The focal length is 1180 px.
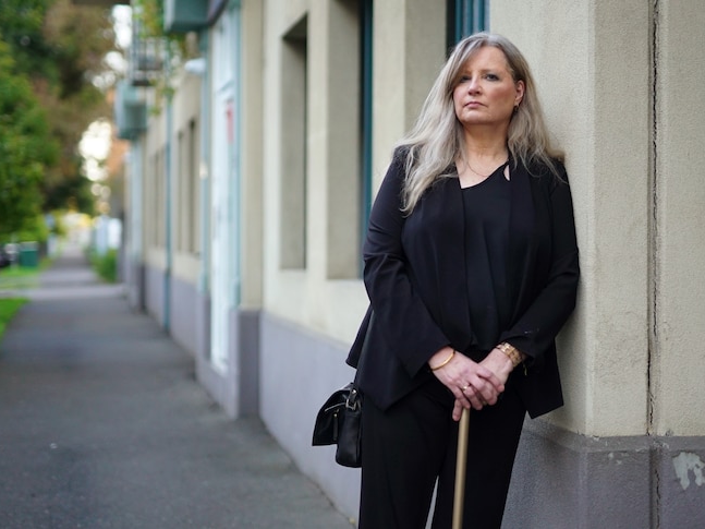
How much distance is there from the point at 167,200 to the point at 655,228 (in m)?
15.4

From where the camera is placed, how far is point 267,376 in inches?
357

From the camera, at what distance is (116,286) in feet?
112

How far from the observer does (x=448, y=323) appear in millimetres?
3428

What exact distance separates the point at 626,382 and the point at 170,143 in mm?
15197

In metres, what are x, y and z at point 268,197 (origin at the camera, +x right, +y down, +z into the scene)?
(-0.65, -0.52, 9.17)

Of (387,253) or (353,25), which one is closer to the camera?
(387,253)

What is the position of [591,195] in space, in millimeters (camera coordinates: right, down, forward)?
(742, -213, 3649)

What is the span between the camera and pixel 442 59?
18.6 ft

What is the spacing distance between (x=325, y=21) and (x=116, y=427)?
393 cm

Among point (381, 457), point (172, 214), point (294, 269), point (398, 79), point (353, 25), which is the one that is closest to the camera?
point (381, 457)

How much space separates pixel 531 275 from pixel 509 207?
21 centimetres

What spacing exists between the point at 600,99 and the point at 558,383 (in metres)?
0.89

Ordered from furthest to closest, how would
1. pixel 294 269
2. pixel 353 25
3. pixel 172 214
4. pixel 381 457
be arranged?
1. pixel 172 214
2. pixel 294 269
3. pixel 353 25
4. pixel 381 457

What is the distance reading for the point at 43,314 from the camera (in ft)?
72.6

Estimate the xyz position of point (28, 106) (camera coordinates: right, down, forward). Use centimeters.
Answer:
(-609, -297, 2234)

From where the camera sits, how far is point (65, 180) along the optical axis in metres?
41.8

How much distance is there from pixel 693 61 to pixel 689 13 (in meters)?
0.15

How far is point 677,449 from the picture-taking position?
12.0 feet

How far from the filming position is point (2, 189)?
17.6 metres

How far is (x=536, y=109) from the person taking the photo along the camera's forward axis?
3715 mm

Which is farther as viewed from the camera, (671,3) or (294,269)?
(294,269)
